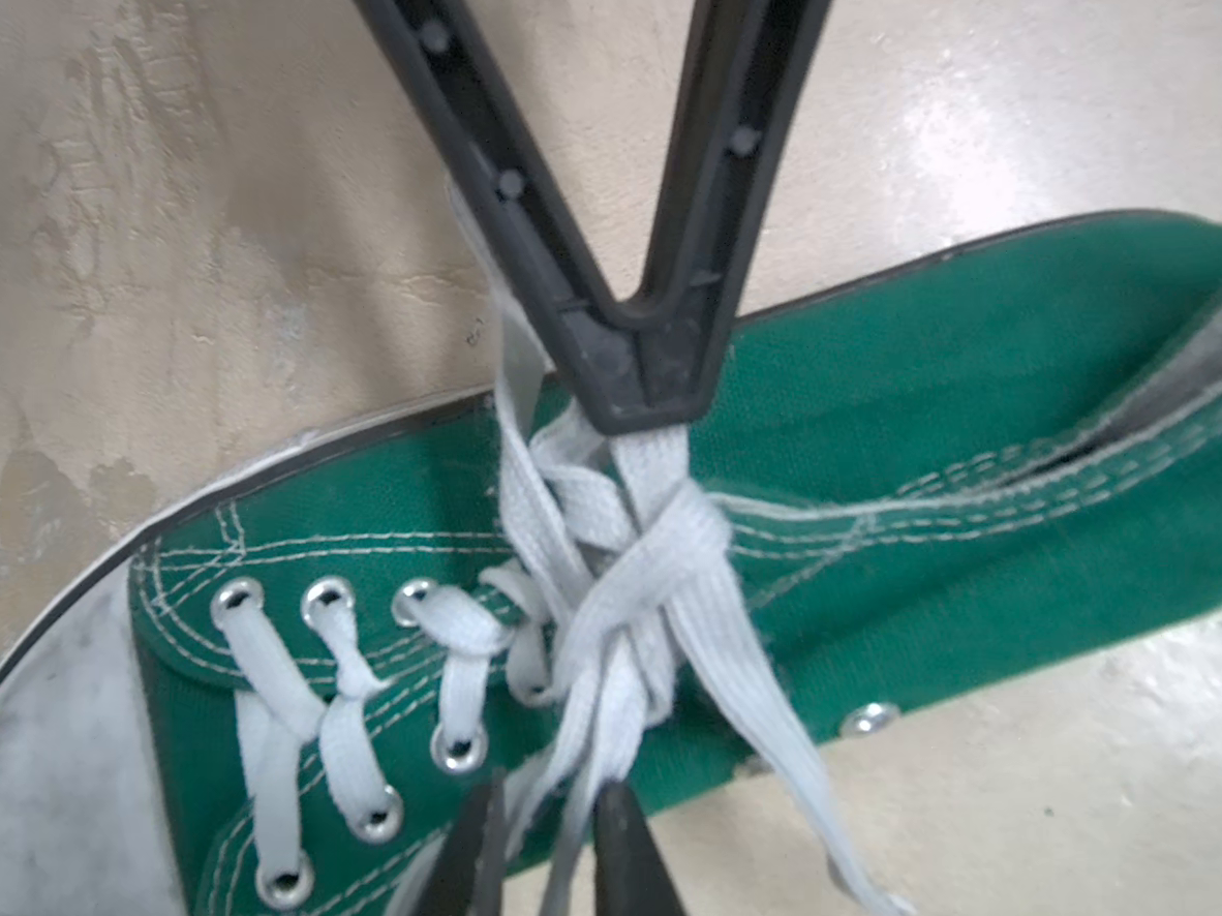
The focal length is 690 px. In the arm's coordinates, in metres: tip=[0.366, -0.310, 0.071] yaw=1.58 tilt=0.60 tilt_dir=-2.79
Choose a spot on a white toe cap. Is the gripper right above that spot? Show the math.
White toe cap: at (58, 792)
Where the gripper would land: (546, 822)
Offset right in the picture ≈ -0.091 m
Offset up in the picture ≈ -0.007 m (as if seen from straight overhead; perspective puts the point's pixel above the landing spot)
Picture right, in the arm's axes = (cos(yaw), sin(yaw)) = (cos(1.58), sin(1.58)) = (-0.009, 1.000)
Picture up, in the arm's axes = (-sin(yaw), cos(yaw)) = (-1.000, -0.009)
Move = offset right × picture right + offset up × picture up = -0.091 × (-0.009, 1.000) + (-0.007) × (-1.000, -0.009) = (0.008, -0.091) m
Goal = tip + move = (0.366, -0.310) + (0.008, -0.091) = (0.374, -0.401) m
Distance to move = √(0.008² + (-0.091)²) = 0.091 m
Lined up (within 0.02 m)? 0.091 ≥ 0.02, so no
